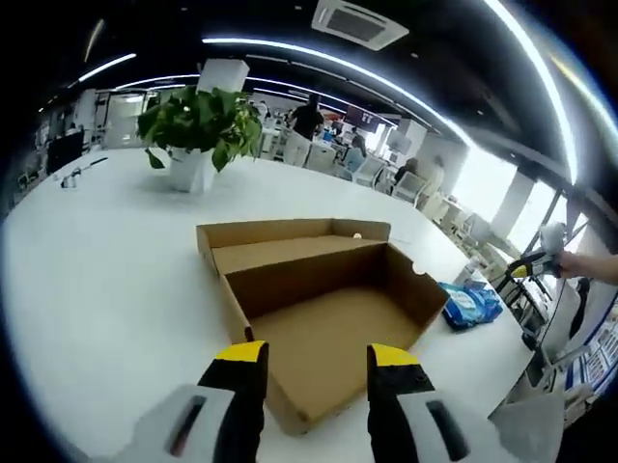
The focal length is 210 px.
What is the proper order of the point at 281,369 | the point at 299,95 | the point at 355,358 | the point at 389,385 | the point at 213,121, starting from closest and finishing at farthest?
the point at 389,385
the point at 281,369
the point at 355,358
the point at 213,121
the point at 299,95

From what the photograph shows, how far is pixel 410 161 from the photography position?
105.78 inches

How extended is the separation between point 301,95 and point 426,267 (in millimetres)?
6487

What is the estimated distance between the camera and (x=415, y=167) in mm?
2669

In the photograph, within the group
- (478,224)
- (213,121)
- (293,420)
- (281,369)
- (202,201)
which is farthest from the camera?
(478,224)

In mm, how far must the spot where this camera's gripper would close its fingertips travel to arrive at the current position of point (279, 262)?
108

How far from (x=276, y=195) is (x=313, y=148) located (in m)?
2.455

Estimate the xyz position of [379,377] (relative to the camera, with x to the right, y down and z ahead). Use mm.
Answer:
(26, 54, 72)

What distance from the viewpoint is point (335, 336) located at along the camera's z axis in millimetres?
259

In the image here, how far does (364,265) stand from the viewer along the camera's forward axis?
346mm

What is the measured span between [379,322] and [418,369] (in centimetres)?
24.3

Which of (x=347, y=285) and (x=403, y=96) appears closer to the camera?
(x=347, y=285)

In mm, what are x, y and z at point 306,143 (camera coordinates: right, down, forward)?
(-151, -1440, 2450)

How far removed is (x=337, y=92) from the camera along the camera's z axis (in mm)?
4591

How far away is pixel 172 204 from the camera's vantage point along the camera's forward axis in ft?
1.259

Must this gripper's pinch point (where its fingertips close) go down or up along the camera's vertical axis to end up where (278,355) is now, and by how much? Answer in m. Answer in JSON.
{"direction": "down", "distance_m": 0.071}

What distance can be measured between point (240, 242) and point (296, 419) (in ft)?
0.929

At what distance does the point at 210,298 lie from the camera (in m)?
0.245

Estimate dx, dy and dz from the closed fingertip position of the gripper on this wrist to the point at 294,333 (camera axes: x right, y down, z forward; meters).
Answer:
(-0.027, 0.055, 0.120)

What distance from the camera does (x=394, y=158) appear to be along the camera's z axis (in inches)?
129.76

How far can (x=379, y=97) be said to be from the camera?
3.874m

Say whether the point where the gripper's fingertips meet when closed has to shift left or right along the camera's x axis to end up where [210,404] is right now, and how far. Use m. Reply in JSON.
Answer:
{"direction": "left", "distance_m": 0.031}

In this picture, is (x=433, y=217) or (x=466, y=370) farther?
(x=433, y=217)

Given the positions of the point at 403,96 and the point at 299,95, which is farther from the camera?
the point at 299,95

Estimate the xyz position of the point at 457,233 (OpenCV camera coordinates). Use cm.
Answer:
(275.8, -33.5, 334.2)

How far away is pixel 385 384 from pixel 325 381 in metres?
0.164

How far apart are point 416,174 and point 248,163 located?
274.9cm
